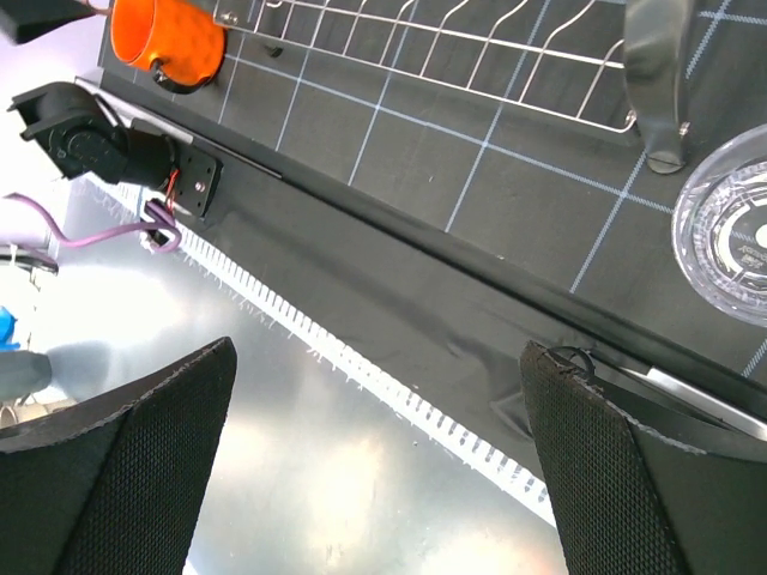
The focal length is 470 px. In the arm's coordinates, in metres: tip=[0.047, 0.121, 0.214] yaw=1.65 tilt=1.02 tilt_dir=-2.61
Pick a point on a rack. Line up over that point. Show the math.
Rack: at (642, 60)
Going straight down, the gripper lands at: (560, 312)
Gap right in the image ≈ 0.066 m
Gap up in the image ≈ 0.102 m
Image right, in the arm's axes = (cos(yaw), sin(yaw)) = (cos(1.65), sin(1.65)) = (-0.079, 0.997)
Image up, in the arm's axes = (-sin(yaw), cos(yaw)) = (-0.997, -0.079)
Move = gap right × image right + gap up × image up = 0.066 × (-0.079, 0.997) + 0.102 × (-0.997, -0.079) = (-0.107, 0.058) m
New position = tip + move = (0.047, 0.121) + (-0.107, 0.058) = (-0.060, 0.179) m
Distance to move = √((-0.107)² + 0.058²) = 0.122 m
Lined up to begin with (within 0.02 m)? 0.122 ≥ 0.02, so no
